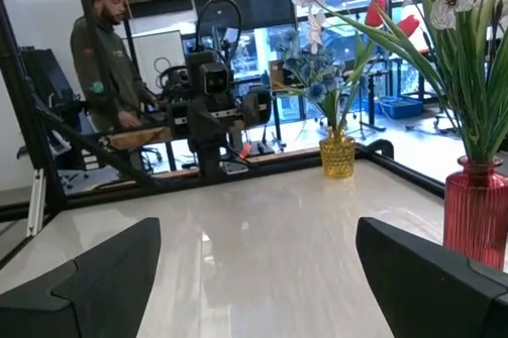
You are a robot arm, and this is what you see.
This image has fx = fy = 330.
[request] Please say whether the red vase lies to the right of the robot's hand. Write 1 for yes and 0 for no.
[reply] 1
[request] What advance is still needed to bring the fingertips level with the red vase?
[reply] 180 millimeters
